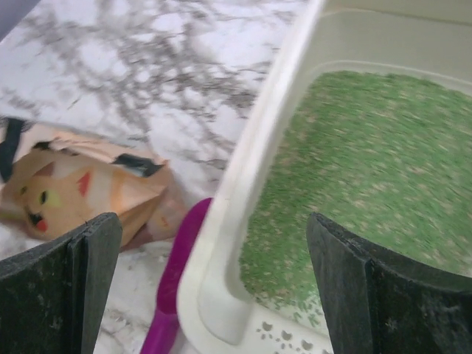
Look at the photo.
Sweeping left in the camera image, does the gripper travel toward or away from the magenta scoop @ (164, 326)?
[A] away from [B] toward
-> [B] toward
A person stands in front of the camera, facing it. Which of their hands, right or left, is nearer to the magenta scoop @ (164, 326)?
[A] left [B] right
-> [B] right
